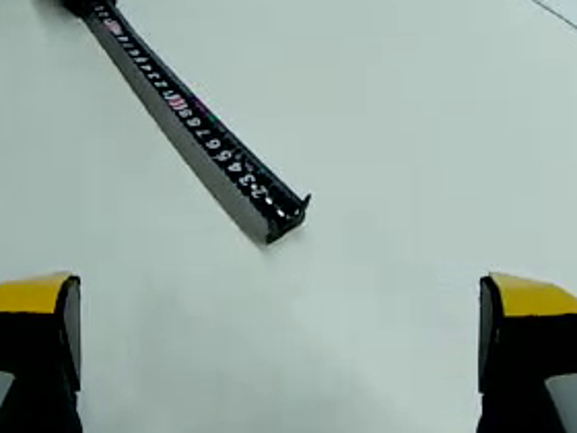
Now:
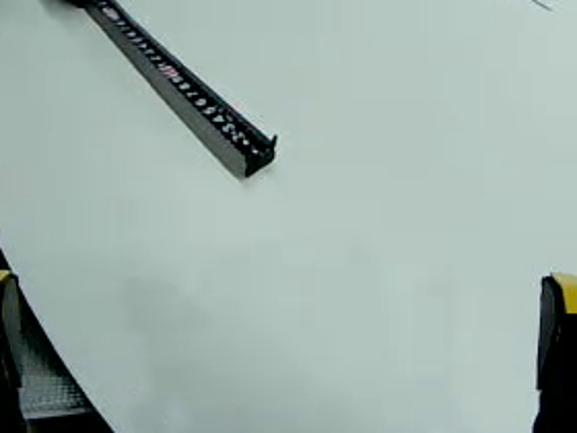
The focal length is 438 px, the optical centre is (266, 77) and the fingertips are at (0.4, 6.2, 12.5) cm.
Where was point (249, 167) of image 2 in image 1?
[272, 232]
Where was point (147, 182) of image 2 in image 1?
[140, 241]
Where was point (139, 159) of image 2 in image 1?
[132, 211]
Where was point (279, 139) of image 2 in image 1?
[311, 199]
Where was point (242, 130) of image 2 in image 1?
[265, 185]
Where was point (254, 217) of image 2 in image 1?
[276, 294]
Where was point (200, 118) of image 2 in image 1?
[211, 164]
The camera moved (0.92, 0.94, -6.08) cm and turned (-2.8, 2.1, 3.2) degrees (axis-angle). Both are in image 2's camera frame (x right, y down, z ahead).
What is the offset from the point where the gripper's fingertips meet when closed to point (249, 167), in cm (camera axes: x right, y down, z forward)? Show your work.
Match in image 1: (272, 232)
Lens distortion: too large to triangulate
Depth: about 26.9 cm
Right of the camera = (x - centre x) * depth / focal length = (249 - 266) * 26.9 / 438 = -1.0 cm
Down from the camera = (y - centre y) * depth / focal length = (167 - 77) * 26.9 / 438 = 5.5 cm
From the fingertips = (right, down, depth) - fingertips = (-1.0, 5.5, 26.9) - (0.4, 6.2, 12.5) = (-1.4, -0.7, 14.4) cm
Between the fingers? no
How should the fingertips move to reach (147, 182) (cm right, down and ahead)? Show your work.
Match in image 1: (140, 241)
Lens distortion: too large to triangulate
Depth: about 26.2 cm
Right of the camera: about -7.5 cm
Down from the camera: about 6.6 cm
From the fingertips = (right, down, depth) - fingertips = (-7.5, 6.6, 26.2) - (0.4, 6.2, 12.5) = (-7.9, 0.4, 13.7) cm
Between the fingers? no
